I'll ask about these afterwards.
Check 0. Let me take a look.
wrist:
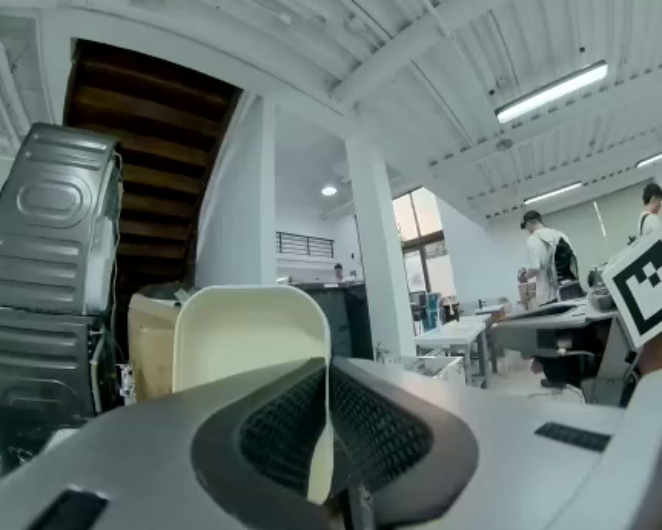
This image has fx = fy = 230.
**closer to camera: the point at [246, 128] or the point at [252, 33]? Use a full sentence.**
The nearer to the camera, of the point at [246, 128] and the point at [252, 33], is the point at [252, 33].

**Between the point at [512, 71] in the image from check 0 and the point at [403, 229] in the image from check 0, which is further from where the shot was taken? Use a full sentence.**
Out of the point at [403, 229] in the image from check 0 and the point at [512, 71] in the image from check 0, the one further from the camera is the point at [403, 229] in the image from check 0.

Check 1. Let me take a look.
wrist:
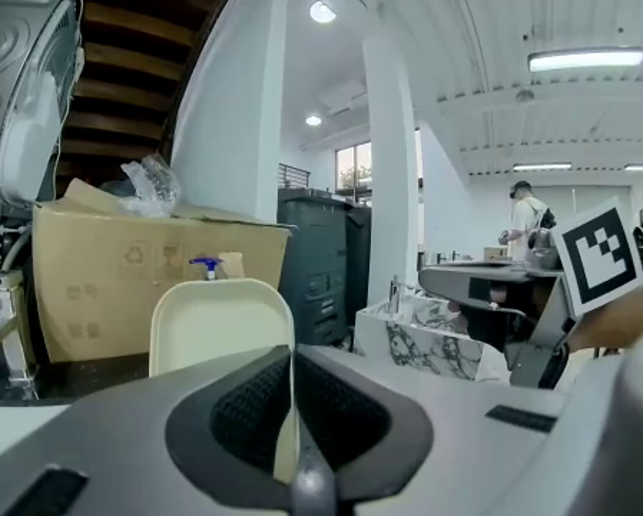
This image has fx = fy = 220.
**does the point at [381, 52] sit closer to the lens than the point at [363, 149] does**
Yes

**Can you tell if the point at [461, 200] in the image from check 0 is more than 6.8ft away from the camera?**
Yes

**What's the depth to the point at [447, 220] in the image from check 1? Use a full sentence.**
By my estimate, the point at [447, 220] in the image from check 1 is 17.4ft from the camera.

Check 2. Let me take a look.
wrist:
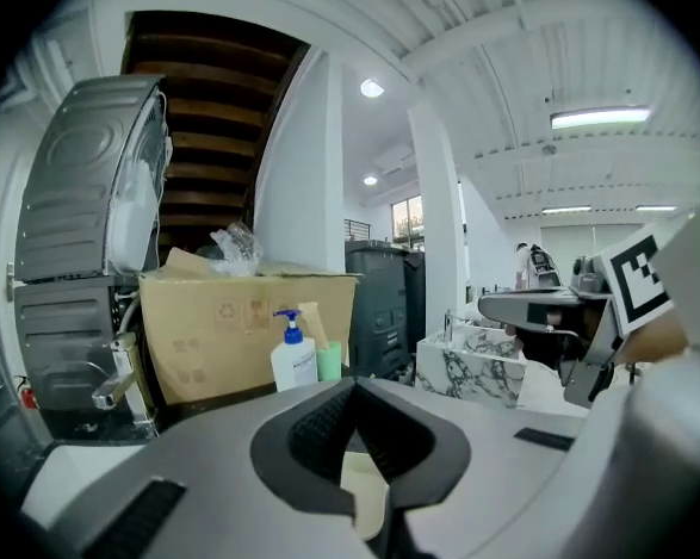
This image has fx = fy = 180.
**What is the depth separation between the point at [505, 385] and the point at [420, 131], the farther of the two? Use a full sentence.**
Relative to the camera, the point at [420, 131] is deeper than the point at [505, 385] by 2.5ft.

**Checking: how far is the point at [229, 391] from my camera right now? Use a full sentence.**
The point at [229, 391] lies at roughly 1.1ft from the camera.

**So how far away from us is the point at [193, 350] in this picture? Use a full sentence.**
In this image, the depth of the point at [193, 350] is roughly 0.9ft.

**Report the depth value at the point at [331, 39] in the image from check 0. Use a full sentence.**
The distance from the camera to the point at [331, 39] in the image from check 0 is 4.0ft.

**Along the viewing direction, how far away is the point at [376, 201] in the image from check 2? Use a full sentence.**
The point at [376, 201] in the image from check 2 has a depth from the camera of 20.2ft.

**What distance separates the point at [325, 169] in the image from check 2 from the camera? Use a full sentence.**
The distance from the camera to the point at [325, 169] in the image from check 2 is 2.5ft.

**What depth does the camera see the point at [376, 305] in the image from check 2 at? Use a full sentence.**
The point at [376, 305] in the image from check 2 lies at roughly 3.5ft from the camera.

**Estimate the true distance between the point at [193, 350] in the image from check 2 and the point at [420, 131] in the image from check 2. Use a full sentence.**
distance from the point at [193, 350] in the image from check 2 to the point at [420, 131] in the image from check 2 is roughly 6.2ft

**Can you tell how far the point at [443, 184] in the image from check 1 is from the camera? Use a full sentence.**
Seen from the camera, the point at [443, 184] in the image from check 1 lies at a depth of 17.2ft.

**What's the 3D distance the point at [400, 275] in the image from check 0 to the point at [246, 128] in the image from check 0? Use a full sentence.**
The direct distance between the point at [400, 275] in the image from check 0 and the point at [246, 128] in the image from check 0 works out to 5.6ft.

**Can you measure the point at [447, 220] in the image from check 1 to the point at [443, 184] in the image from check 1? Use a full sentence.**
A string stretched from the point at [447, 220] in the image from check 1 to the point at [443, 184] in the image from check 1 would measure 3.1ft.

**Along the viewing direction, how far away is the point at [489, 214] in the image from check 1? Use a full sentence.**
Relative to the camera, the point at [489, 214] in the image from check 1 sits at a depth of 15.5ft.

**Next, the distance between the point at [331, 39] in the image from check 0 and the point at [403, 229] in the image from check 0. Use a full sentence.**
Measured in 3D, the distance from the point at [331, 39] in the image from check 0 to the point at [403, 229] in the image from check 0 is 16.3ft.

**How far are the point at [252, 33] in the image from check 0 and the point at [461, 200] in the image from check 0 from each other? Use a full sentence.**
The straight-line distance between the point at [252, 33] in the image from check 0 and the point at [461, 200] in the image from check 0 is 13.6ft.

